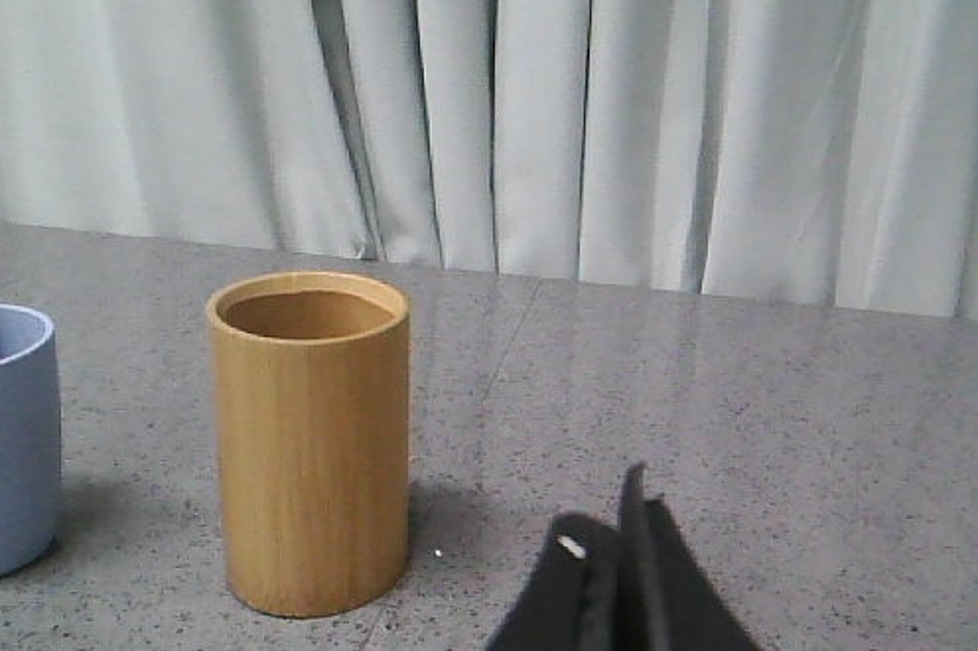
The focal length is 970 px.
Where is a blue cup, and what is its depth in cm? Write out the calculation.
Pixel: (16, 421)
Edges: (15, 306), (15, 569)
Apparent size = 569 - 306 = 263 px
True size ~ 11.7 cm
Distance = focal length * true size / apparent size = 970 * 11.7 / 263 = 43.2 cm
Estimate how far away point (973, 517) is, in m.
0.533
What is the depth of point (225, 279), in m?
0.788
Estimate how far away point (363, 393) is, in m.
0.390
